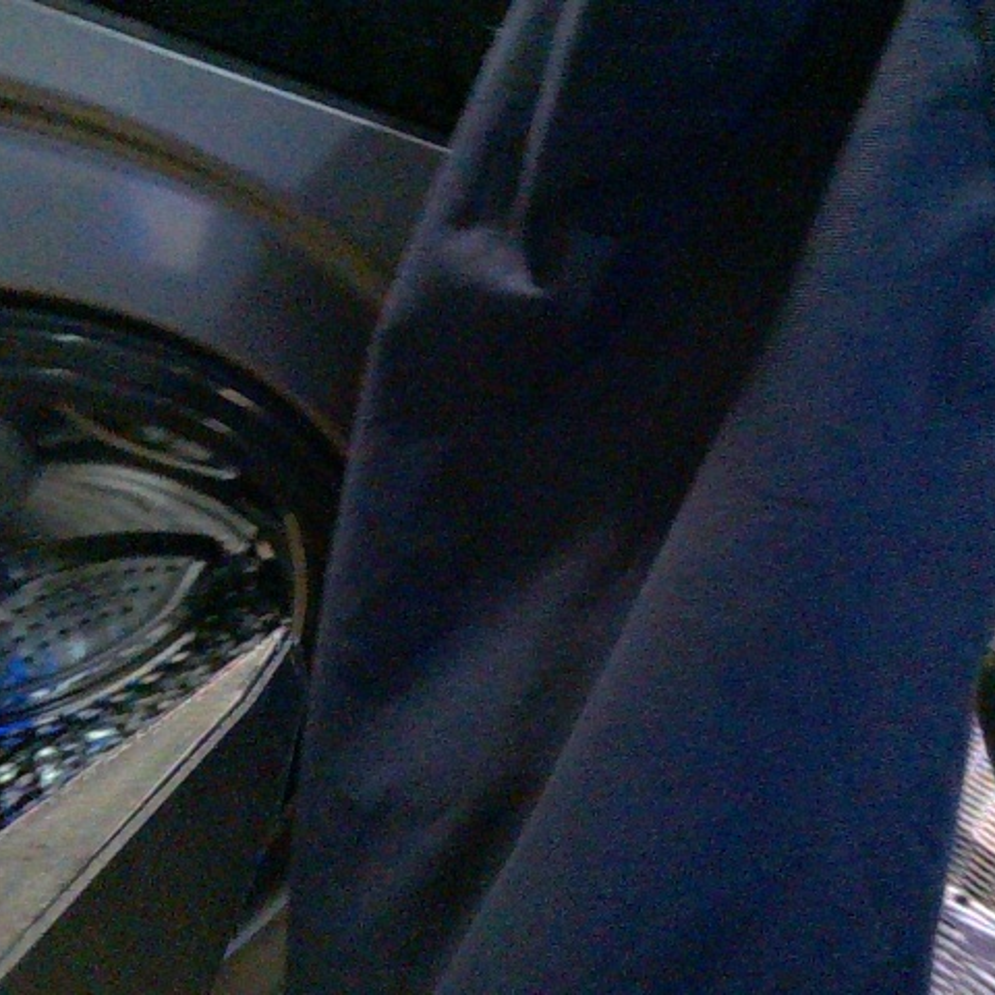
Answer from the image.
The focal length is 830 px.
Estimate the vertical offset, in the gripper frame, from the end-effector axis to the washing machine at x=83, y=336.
34 millimeters down
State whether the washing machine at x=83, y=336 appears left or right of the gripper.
left
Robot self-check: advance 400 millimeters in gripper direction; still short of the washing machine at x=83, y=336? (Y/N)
N
